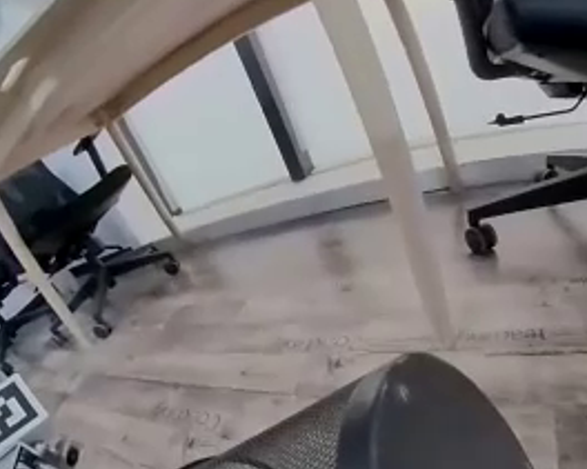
Point 434,163 is at a depth of 1.06 metres.
How much farther point 410,101 is than point 403,312 from the camera: 0.67 metres.
Measured point to point, point 403,312 and point 252,165 are 1.25 metres apart.
Of the two, point 252,165 and point 296,50, the one nearest the camera is point 296,50.
From the viewpoint of this photo, point 259,190 is 1.68 metres away.
